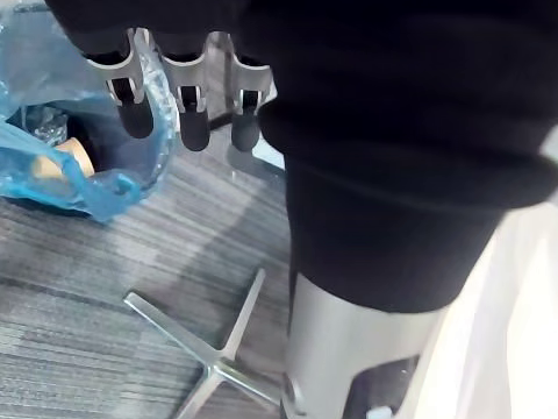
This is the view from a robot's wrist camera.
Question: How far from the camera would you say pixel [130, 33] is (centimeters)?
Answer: I'd say 9.7 centimeters.

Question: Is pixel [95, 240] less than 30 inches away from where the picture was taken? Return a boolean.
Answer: true

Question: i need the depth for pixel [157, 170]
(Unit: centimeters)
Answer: Its depth is about 43.0 centimeters.

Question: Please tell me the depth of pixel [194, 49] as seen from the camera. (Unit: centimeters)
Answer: Around 12.0 centimeters.

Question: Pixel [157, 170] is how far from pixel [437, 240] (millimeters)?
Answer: roughly 410 millimeters

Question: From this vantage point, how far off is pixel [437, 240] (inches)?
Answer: The depth is 2.7 inches.

